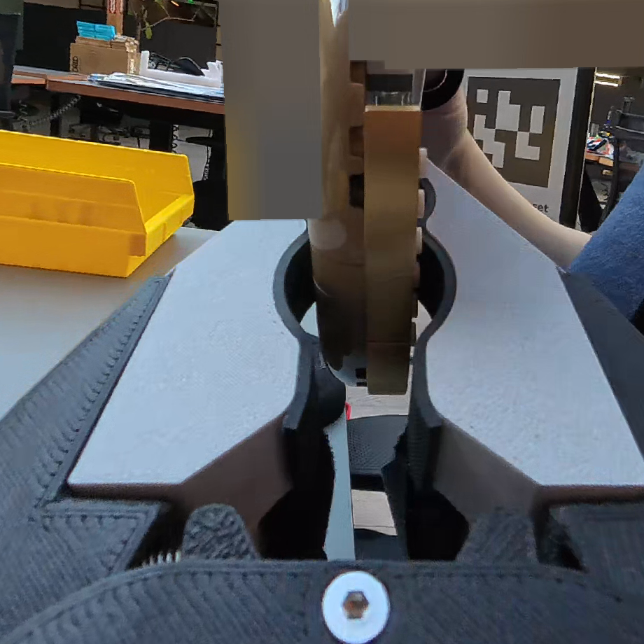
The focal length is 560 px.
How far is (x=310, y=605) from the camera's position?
0.06 m

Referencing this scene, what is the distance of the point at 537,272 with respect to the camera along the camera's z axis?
9.2cm

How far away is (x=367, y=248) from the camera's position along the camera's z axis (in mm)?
92

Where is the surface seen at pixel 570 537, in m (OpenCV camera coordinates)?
(0.027, 0.021, 0.063)

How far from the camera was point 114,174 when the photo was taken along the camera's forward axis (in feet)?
2.39

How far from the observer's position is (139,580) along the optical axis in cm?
6.0

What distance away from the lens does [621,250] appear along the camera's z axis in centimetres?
21.8

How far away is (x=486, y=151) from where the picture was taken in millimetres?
806

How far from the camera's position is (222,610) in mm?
57

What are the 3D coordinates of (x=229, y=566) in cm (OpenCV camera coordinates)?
(-0.8, 2.2, 6.0)

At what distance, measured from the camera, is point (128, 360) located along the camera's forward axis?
0.279 feet
